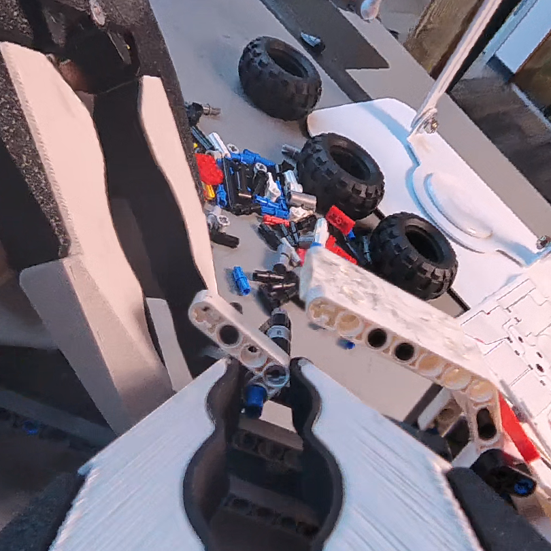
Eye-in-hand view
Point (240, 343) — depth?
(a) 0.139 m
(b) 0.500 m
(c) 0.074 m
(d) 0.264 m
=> a
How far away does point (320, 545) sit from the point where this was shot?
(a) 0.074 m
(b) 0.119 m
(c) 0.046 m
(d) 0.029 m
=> a
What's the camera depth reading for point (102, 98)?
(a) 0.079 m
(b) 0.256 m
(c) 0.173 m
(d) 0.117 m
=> c
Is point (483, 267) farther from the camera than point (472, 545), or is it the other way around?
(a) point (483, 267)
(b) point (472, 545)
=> a
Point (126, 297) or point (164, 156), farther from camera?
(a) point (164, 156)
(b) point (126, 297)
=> a
